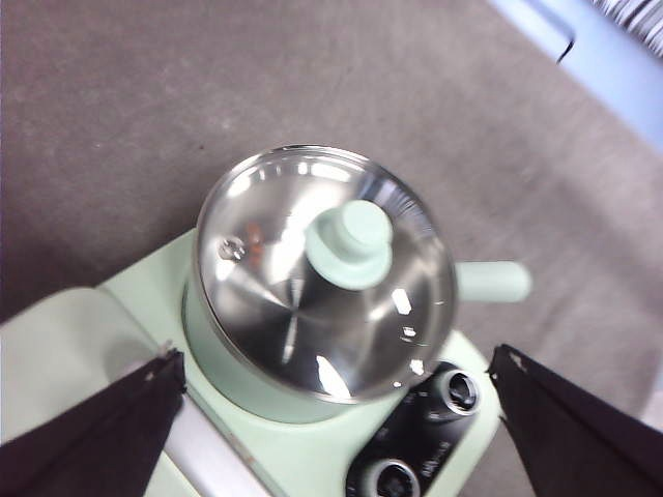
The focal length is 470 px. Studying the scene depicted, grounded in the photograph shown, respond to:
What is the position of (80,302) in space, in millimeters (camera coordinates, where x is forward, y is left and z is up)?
(267, 146, -30)

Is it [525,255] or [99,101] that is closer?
[99,101]

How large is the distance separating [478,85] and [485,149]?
0.118 m

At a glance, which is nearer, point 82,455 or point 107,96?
point 82,455

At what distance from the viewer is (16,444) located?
8.0cm

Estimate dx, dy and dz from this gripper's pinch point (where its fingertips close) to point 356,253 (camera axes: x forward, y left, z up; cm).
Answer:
(11.4, -0.8, 2.8)

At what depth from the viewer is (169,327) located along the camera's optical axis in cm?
30.8

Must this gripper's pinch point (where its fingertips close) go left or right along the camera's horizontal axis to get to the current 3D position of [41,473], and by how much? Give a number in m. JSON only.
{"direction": "left", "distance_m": 0.047}

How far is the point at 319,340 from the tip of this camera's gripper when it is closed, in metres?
0.125

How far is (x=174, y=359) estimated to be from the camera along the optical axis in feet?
0.386

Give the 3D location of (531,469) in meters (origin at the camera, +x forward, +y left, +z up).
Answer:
(0.103, -0.042, -0.048)

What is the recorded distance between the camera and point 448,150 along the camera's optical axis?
56.9cm

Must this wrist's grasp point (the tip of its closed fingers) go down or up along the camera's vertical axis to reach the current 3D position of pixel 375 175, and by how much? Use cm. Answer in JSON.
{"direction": "up", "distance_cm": 7.7}

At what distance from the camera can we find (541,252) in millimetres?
543

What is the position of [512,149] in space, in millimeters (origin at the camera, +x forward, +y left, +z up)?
(613, -224, 129)

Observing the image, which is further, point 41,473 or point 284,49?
point 284,49

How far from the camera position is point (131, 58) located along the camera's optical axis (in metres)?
0.471

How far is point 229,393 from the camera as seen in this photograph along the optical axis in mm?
289

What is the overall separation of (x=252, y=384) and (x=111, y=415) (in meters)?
0.165

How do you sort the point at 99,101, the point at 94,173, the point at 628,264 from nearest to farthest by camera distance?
the point at 94,173, the point at 99,101, the point at 628,264

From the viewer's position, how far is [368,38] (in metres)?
0.616

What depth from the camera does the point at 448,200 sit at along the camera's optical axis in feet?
1.740

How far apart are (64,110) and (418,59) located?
43.0cm

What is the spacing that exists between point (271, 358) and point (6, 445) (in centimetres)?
15.6

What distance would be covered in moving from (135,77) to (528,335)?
1.537 feet

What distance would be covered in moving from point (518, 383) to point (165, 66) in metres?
0.483

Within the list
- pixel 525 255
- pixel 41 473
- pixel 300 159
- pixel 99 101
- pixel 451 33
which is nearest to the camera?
pixel 41 473
